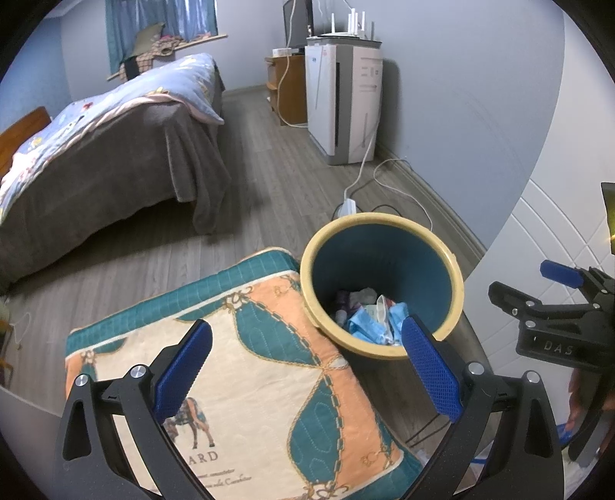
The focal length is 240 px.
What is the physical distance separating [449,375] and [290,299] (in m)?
0.29

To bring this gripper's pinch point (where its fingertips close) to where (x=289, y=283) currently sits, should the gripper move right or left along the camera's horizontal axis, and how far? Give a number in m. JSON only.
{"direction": "left", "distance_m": 0.028}

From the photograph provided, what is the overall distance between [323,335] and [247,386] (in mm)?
122

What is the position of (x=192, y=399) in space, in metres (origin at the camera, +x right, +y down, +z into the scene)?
(-0.157, 0.196, 0.249)

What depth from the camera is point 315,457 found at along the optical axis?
19.7cm

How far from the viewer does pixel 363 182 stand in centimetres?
94.2

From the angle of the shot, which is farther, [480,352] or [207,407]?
[480,352]

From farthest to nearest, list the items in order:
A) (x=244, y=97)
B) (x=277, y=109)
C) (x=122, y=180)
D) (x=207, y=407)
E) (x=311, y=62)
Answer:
(x=244, y=97) → (x=277, y=109) → (x=311, y=62) → (x=122, y=180) → (x=207, y=407)

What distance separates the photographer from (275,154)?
112.9 centimetres

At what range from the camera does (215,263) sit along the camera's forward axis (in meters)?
0.69

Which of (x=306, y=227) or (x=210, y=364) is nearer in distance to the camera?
(x=210, y=364)

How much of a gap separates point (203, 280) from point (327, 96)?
862 millimetres

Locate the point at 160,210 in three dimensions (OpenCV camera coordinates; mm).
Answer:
(-642, -188, 876)

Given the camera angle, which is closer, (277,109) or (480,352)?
(480,352)

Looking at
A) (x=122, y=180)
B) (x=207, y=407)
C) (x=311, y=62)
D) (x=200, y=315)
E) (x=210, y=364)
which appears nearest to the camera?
(x=207, y=407)

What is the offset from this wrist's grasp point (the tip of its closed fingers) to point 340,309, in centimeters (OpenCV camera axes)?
(6.5, 7.6, 33.6)

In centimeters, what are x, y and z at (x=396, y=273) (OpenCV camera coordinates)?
(18.5, 4.0, 47.8)

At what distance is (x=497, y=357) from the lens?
1.358ft

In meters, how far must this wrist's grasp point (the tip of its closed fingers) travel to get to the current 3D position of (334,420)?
0.19

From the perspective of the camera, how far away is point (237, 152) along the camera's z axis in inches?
46.14

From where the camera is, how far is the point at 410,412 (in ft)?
1.33

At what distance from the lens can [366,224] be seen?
415 millimetres

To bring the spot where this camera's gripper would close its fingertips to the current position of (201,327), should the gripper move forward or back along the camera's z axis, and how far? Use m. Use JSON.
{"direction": "back", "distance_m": 0.033}

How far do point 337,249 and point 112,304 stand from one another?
2.473 feet

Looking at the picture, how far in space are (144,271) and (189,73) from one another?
78.6 centimetres

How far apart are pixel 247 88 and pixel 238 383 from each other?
3.25 metres

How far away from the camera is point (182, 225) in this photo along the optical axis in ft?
2.65
